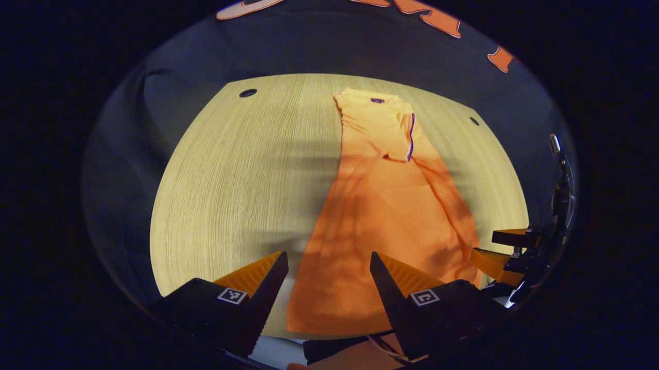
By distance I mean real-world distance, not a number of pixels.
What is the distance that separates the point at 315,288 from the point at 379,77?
27.74 inches

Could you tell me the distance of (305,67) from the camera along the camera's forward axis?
402 millimetres

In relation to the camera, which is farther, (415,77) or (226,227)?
(415,77)

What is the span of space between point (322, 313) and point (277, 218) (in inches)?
6.57

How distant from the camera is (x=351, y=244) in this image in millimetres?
208

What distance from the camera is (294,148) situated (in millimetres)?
284

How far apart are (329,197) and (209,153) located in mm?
267

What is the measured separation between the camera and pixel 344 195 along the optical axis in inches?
9.48

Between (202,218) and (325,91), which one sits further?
(325,91)

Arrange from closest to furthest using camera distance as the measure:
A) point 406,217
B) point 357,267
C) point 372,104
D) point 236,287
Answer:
point 236,287 < point 357,267 < point 406,217 < point 372,104

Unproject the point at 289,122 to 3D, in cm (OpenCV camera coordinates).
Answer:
(-8.9, -16.5, 31.8)

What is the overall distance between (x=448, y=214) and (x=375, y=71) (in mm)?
562

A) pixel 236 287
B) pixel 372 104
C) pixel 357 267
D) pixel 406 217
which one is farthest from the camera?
pixel 372 104

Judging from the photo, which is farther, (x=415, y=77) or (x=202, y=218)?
(x=415, y=77)

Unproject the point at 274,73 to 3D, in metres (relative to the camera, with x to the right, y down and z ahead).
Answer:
(-0.199, -0.472, 0.419)

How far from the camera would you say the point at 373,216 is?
0.750 feet

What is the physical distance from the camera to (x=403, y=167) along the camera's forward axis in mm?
275

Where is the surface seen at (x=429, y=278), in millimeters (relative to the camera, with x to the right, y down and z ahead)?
(71, 72, 87)

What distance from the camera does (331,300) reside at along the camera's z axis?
0.559 feet

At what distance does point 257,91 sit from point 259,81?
8.9 centimetres

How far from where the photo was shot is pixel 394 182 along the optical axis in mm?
259

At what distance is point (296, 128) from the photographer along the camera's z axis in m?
0.310

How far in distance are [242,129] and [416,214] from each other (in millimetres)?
390
